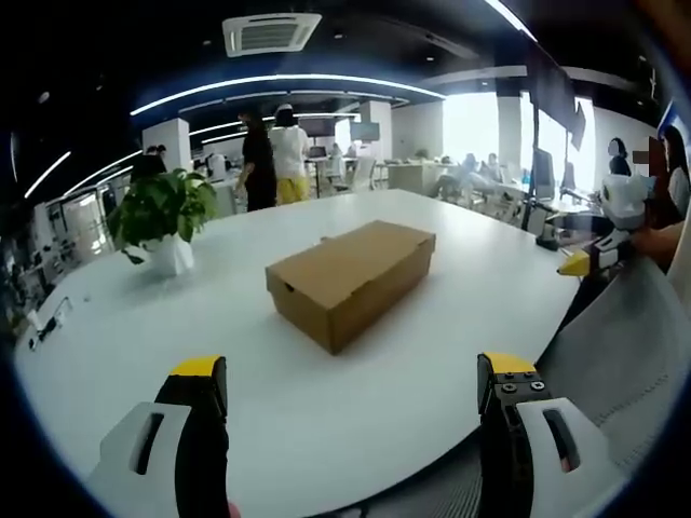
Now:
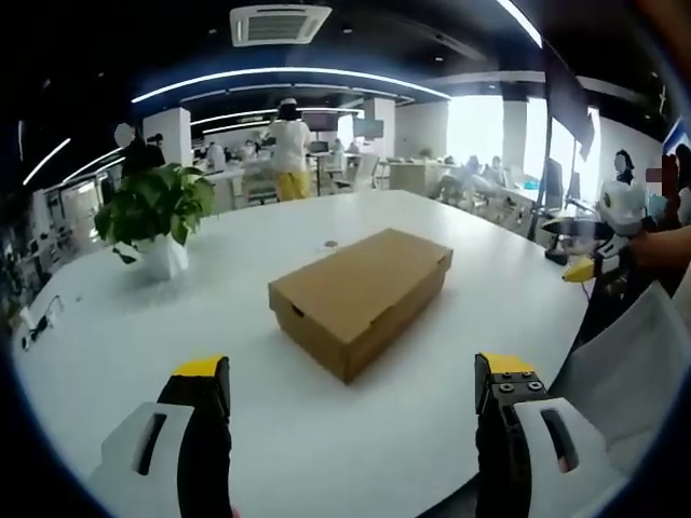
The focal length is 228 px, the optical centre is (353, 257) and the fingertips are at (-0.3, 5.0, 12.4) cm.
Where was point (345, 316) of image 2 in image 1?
[330, 289]
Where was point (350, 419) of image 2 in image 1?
[337, 386]
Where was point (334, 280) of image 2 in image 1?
[322, 262]
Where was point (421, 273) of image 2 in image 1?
[402, 254]
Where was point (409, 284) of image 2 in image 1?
[390, 263]
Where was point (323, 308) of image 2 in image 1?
[311, 284]
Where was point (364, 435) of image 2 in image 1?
[350, 401]
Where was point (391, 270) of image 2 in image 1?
[375, 252]
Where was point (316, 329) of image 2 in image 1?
[304, 301]
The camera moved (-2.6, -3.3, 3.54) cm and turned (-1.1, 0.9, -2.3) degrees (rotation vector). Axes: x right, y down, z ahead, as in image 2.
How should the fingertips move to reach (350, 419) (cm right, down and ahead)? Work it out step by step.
In image 1: (337, 386)
Lens distortion: too large to triangulate
Depth ≈ 21.6 cm
Right of the camera ≈ -0.4 cm
Down from the camera ≈ 18.8 cm
Offset = (right, down, depth) - fingertips = (-0.4, 18.8, 21.6) - (-0.3, 5.0, 12.4) = (-0.1, 13.8, 9.2) cm
Between the fingers? no
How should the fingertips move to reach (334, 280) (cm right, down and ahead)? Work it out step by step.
In image 1: (322, 262)
Lens distortion: small
With the camera's turn undone = (322, 262) rotated by (1.1, -0.9, 2.3) degrees = (318, 256)
Disparity in y = 256 - 280 = -24 px
Pixels from centre = 256 - 257 = -1 px
Depth = (focal length * move down - pixels from centre * move ahead) / disparity = (228 * (-3.3) - (-1) * 3.54) / (-24) = (-752.4 - (-3.54)) / (-24) = -748.86 / (-24) = 31.2 cm
Right of the camera = (x - centre x) * depth / focal length = (334 - 353) * 31.2 / 228 = -2.6 cm
Down from the camera = (y - centre y) * depth / focal length = (280 - 257) * 31.2 / 228 = 3.1 cm
Offset = (right, down, depth) - fingertips = (-2.6, 3.1, 31.2) - (-0.3, 5.0, 12.4) = (-2.3, -1.9, 18.8) cm
Between the fingers? no
